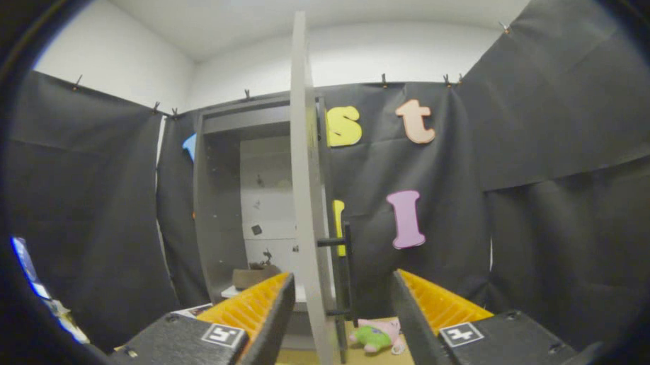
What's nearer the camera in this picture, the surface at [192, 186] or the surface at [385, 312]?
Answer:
The surface at [385, 312] is in front.
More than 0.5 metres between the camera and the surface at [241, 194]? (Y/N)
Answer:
Y
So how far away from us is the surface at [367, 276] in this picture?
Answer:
Its depth is about 1.047 metres.
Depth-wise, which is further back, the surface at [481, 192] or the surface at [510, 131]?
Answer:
The surface at [481, 192], by depth.
